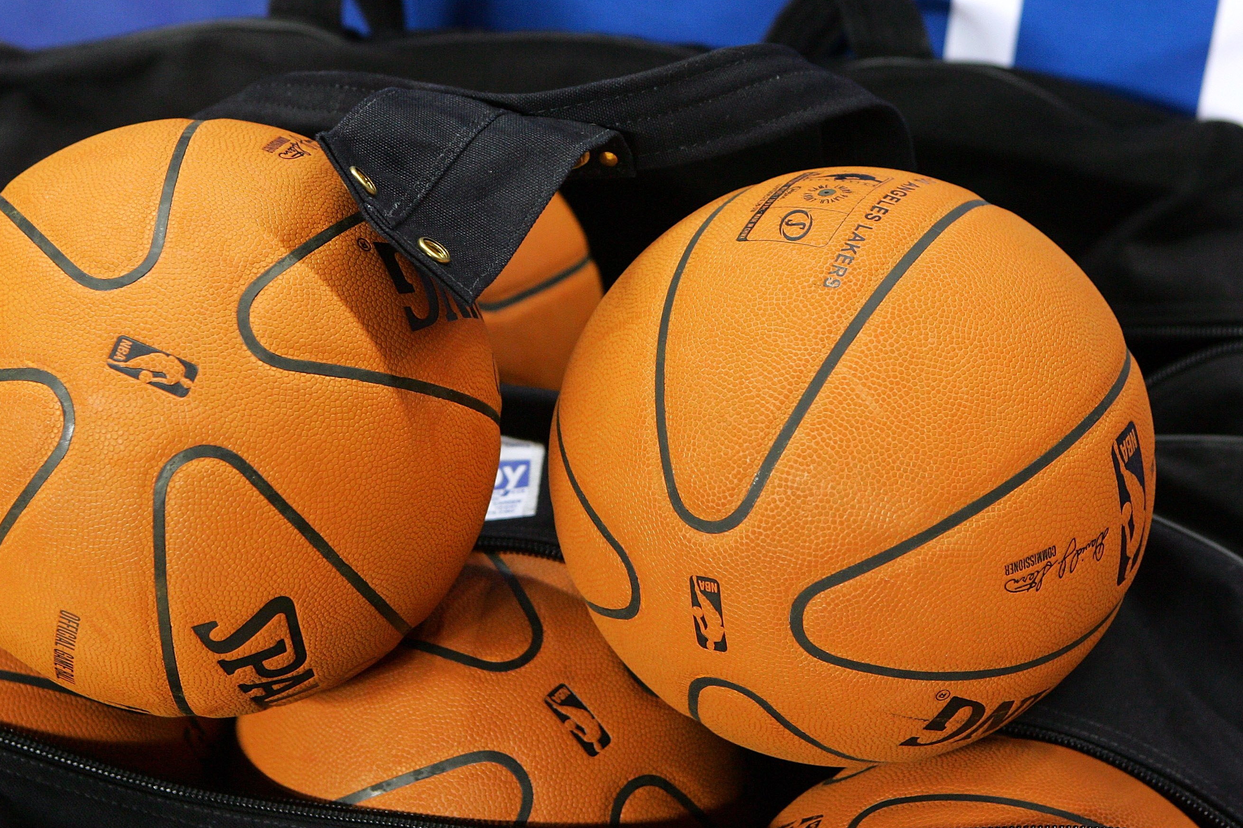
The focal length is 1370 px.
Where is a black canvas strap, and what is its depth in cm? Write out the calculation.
Pixel: (546, 136)
Edges: (204, 113), (894, 113)
Span in pixels = 894 - 204 = 690 px
True span ≈ 30.7 cm
Distance = focal length · true span / span in pixels = 1370 · 30.7 / 690 = 61.0 cm
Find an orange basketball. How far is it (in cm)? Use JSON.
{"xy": [192, 424], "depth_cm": 52.0}
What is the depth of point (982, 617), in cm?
51.2
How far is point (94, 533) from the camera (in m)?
0.525
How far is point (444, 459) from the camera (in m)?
0.567
